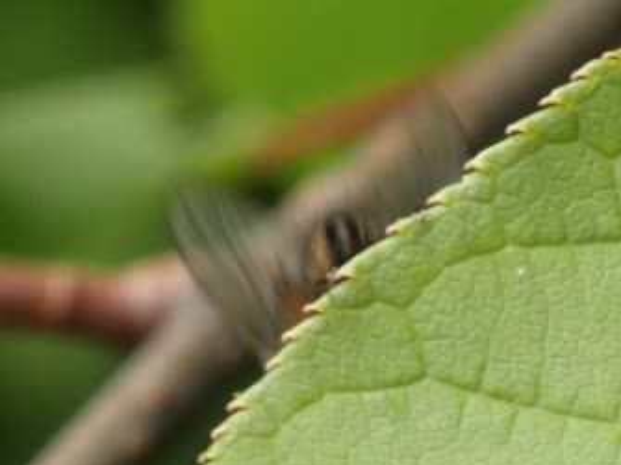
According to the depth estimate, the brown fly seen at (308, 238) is 145 mm from the camera.
